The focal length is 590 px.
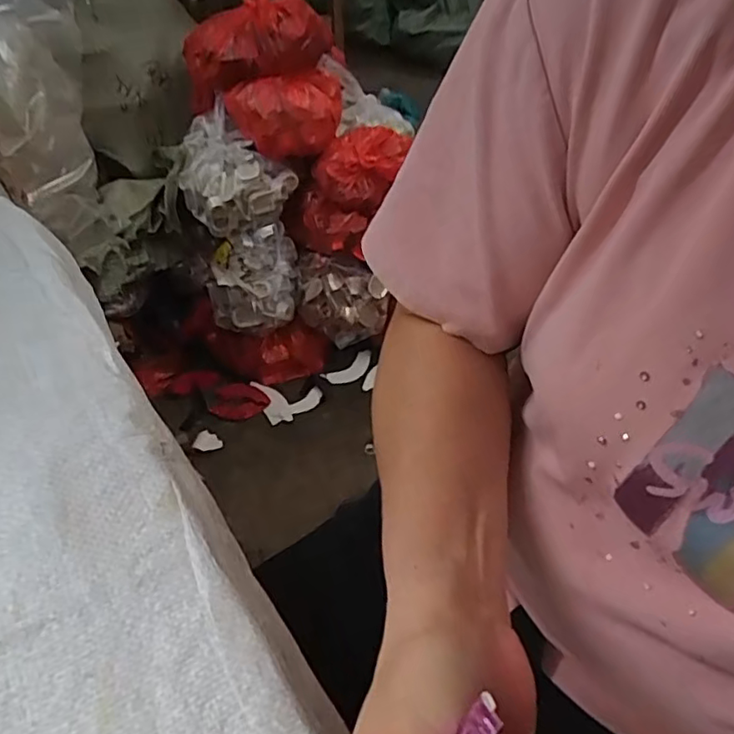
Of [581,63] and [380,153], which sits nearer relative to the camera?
[581,63]

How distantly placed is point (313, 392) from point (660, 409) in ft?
3.49

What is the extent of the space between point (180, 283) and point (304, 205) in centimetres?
30.0

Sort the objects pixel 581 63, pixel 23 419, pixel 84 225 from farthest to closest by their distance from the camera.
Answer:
1. pixel 84 225
2. pixel 23 419
3. pixel 581 63

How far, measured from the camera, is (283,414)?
121.8cm

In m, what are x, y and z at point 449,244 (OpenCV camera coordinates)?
(0.039, -0.057, 0.278)

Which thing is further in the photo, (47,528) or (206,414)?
(206,414)

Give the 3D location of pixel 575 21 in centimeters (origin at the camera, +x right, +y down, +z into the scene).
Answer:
(7.1, -11.8, 20.2)

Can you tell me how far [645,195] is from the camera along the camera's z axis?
8.10 inches

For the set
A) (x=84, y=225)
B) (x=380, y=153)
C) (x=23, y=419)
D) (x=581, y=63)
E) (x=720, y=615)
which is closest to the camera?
(x=581, y=63)

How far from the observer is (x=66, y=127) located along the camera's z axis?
3.261 feet

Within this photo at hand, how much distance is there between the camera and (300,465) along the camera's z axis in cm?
114.0

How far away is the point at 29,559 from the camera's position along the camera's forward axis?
28.6 cm

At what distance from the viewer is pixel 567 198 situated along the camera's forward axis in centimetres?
23.4

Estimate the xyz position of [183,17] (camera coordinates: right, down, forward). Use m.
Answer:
(-0.382, -0.730, 1.237)

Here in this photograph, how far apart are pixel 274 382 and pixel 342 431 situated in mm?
181

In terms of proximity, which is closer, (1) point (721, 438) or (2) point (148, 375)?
(1) point (721, 438)

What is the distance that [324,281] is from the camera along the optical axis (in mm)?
1208

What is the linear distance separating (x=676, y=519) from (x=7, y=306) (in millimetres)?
408

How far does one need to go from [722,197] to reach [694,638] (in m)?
0.17

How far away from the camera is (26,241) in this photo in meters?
0.43

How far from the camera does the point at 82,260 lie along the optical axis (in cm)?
96.6

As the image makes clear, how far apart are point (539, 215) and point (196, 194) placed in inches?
40.27
